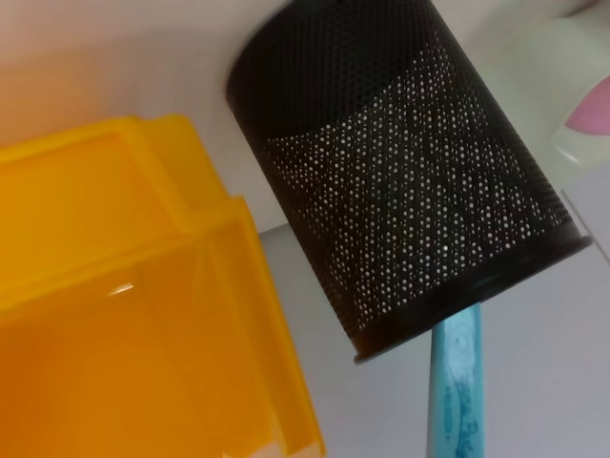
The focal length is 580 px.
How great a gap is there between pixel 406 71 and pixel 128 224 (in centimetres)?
8.9

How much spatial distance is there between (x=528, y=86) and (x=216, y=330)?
0.180 meters

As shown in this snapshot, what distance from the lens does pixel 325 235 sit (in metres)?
0.173

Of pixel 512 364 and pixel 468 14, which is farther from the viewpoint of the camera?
pixel 512 364

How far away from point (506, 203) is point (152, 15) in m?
0.106

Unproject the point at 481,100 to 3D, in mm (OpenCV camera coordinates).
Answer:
(50, -38, 170)

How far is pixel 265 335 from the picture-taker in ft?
0.480

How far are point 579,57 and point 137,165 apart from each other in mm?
189

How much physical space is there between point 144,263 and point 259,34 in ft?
0.272

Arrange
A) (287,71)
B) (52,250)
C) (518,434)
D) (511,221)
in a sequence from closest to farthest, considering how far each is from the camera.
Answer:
(52,250), (511,221), (287,71), (518,434)

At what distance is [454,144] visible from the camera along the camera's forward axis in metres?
0.159

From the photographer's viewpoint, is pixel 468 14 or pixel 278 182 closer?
pixel 278 182

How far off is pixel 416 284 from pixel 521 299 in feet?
0.935

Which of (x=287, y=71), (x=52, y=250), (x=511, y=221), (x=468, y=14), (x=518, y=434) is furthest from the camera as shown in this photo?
(x=518, y=434)

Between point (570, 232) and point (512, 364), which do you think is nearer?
point (570, 232)

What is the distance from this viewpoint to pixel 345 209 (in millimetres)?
166

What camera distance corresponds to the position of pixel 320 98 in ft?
0.555

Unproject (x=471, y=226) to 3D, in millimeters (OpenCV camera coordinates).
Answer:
(42, -1, 151)

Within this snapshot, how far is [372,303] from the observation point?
6.31 inches

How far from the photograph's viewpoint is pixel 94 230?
128mm

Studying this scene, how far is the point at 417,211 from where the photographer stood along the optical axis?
15.5 centimetres

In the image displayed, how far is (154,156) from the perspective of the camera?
135 mm

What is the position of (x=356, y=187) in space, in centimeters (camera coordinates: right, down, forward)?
(1.3, -1.2, 16.3)
